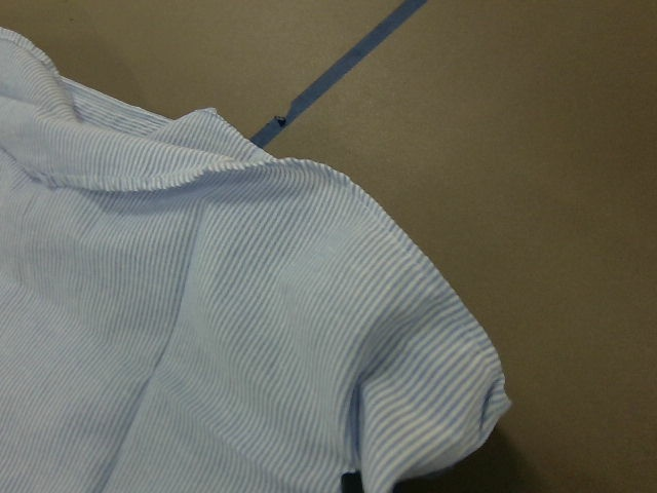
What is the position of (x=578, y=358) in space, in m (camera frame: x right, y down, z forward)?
(0.101, 0.046, 0.193)

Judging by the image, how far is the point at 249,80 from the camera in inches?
10.86

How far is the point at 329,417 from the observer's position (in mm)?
169

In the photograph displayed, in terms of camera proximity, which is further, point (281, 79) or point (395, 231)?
point (281, 79)

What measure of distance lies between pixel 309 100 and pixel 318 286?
0.127 meters

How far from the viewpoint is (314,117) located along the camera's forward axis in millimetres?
255

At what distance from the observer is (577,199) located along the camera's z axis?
211 millimetres

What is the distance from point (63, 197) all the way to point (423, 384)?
0.203 metres

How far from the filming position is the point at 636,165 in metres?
0.209

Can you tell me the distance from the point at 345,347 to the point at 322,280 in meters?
0.027

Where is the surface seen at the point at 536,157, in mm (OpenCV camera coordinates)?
(96, -41, 221)

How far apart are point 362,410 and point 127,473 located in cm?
12.3

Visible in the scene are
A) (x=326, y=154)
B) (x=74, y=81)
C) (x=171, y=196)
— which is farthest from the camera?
(x=74, y=81)

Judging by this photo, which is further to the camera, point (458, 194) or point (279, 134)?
point (279, 134)

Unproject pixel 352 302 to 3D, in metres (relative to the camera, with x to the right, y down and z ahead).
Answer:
(0.008, 0.020, 0.163)

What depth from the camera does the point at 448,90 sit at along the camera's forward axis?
24.2 cm

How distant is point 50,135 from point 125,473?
0.557ft

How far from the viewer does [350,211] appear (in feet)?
0.596

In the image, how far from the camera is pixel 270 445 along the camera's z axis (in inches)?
7.32

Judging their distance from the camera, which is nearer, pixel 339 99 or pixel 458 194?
pixel 458 194

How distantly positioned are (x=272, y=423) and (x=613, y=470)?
0.429 feet

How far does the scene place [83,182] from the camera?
0.237m

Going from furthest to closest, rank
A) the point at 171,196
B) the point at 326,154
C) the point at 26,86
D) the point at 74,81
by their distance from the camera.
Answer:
the point at 74,81 > the point at 26,86 > the point at 326,154 > the point at 171,196
